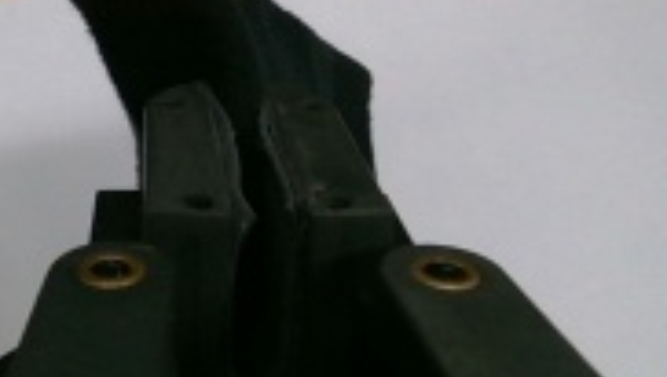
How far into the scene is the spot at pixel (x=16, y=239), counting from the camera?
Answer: Its depth is about 32.1 centimeters.
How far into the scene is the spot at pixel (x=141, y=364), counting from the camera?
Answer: Its depth is about 6.2 centimeters.
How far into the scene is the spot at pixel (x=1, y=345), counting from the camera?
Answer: Its depth is about 30.0 centimeters.
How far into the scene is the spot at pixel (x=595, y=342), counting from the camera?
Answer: Its depth is about 40.0 centimeters.
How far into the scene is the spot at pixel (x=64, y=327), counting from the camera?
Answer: Its depth is about 6.5 centimeters.
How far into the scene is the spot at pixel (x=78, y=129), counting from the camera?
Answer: Its depth is about 35.5 centimeters.
